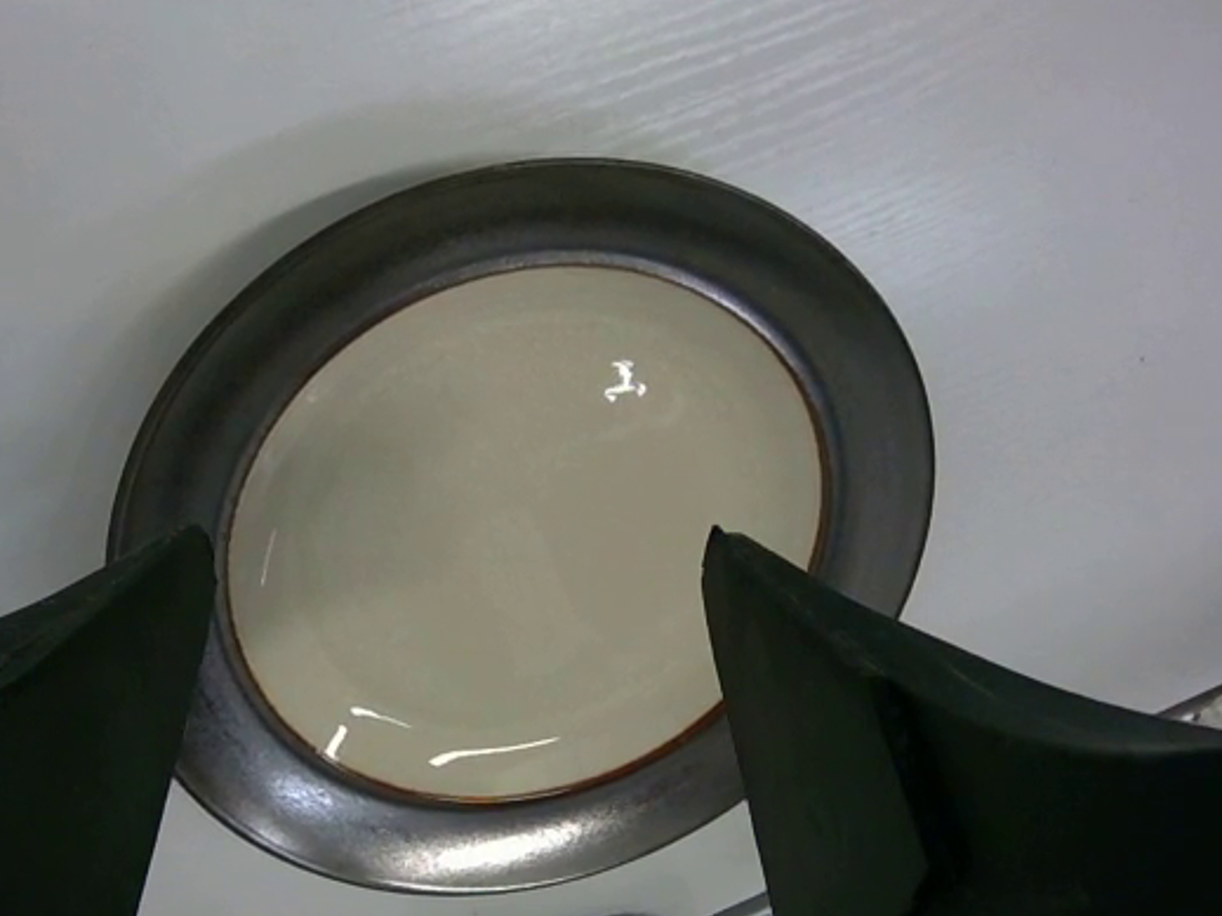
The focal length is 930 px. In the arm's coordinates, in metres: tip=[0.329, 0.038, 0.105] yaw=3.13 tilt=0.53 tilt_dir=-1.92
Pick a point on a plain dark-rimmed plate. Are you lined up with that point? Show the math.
Plain dark-rimmed plate: at (662, 224)
Spot straight below the gripper: (401, 387)
Error right in the picture ≈ 0.061 m
Error up in the picture ≈ 0.040 m
Picture right, in the arm's axes = (cos(yaw), sin(yaw)) = (cos(3.13), sin(3.13)) = (-1.000, 0.012)
Picture up, in the arm's axes = (-sin(yaw), cos(yaw)) = (-0.012, -1.000)
Move = error right · picture right + error up · picture up = 0.061 · (-1.000, 0.012) + 0.040 · (-0.012, -1.000) = (-0.061, -0.039) m
Target = tip + move = (0.329, 0.038) + (-0.061, -0.039) = (0.268, -0.001) m
Length of the move = √((-0.061)² + (-0.039)²) = 0.072 m
Lined up (within 0.02 m)? 0.072 ≥ 0.02, so no
